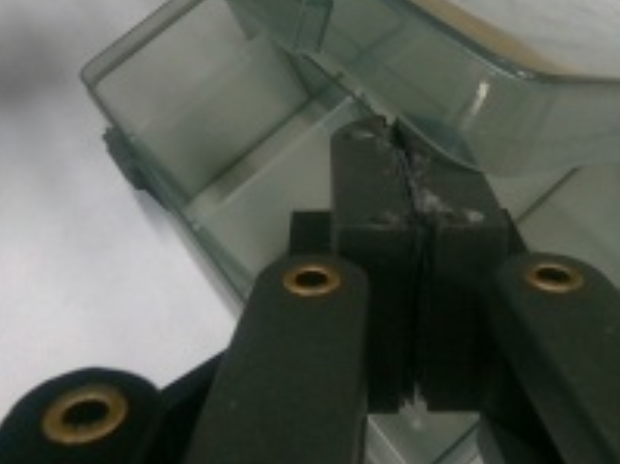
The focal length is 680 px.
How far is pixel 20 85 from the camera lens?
1.116 feet

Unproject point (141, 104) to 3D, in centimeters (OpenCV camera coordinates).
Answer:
(-6.6, -5.1, 26.9)

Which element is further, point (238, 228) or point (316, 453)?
point (238, 228)

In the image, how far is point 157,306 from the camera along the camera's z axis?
0.248m

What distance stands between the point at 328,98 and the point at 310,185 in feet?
0.202

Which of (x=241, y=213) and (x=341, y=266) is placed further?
(x=241, y=213)

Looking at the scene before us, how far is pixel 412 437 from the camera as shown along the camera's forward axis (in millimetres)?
151

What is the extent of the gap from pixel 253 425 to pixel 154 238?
21.5 cm

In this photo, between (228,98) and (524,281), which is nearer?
(524,281)

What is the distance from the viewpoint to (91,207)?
0.930ft

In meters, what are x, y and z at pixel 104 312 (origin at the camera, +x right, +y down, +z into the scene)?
(-0.075, 0.029, 0.256)

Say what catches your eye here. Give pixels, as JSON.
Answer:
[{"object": "half-raised lid", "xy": [493, 17]}]

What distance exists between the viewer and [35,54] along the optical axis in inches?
13.73

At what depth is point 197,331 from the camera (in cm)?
23.7

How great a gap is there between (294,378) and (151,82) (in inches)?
8.93

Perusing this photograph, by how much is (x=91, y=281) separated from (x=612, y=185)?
18.9cm

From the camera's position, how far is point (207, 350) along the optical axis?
233 millimetres

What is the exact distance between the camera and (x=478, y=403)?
0.085m
